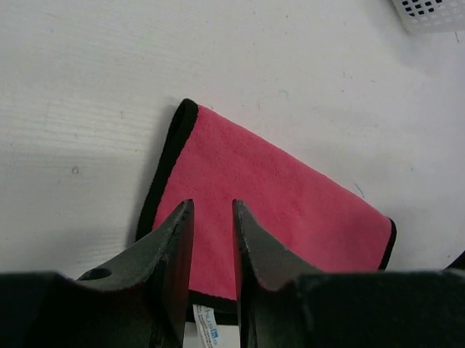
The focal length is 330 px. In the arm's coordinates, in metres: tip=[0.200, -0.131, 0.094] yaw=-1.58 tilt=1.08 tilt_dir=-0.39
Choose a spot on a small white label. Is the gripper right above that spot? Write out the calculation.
Small white label: pixel (205, 319)
Where the gripper would land: (145, 199)
Gap right in the picture ~ 0.051 m
Gap up in the picture ~ -0.089 m
Picture right, in the arm's axes = (cos(yaw), sin(yaw)) = (cos(-1.58), sin(-1.58)) = (-0.009, -1.000)
Picture up, in the arm's axes = (-sin(yaw), cos(yaw)) = (1.000, -0.009)
Move = gap right * picture right + gap up * picture up = 0.051 * (-0.009, -1.000) + (-0.089) * (1.000, -0.009) = (-0.089, -0.050) m
New position = tip + move = (0.200, -0.131) + (-0.089, -0.050) = (0.111, -0.181) m
Length of the move = sqrt((-0.089)**2 + (-0.050)**2) = 0.102 m
Lined up (within 0.02 m)? 0.102 >= 0.02, so no
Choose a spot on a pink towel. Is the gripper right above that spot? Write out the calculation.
Pink towel: pixel (214, 162)
Where the gripper would land: (145, 199)
Gap right in the picture ~ 0.052 m
Gap up in the picture ~ 0.027 m
Picture right, in the arm's axes = (cos(yaw), sin(yaw)) = (cos(-1.58), sin(-1.58)) = (-0.009, -1.000)
Picture up, in the arm's axes = (-sin(yaw), cos(yaw)) = (1.000, -0.009)
Move = gap right * picture right + gap up * picture up = 0.052 * (-0.009, -1.000) + 0.027 * (1.000, -0.009) = (0.027, -0.052) m
New position = tip + move = (0.200, -0.131) + (0.027, -0.052) = (0.227, -0.183) m
Length of the move = sqrt(0.027**2 + (-0.052)**2) = 0.059 m
Lined up (within 0.02 m)? 0.059 >= 0.02, so no
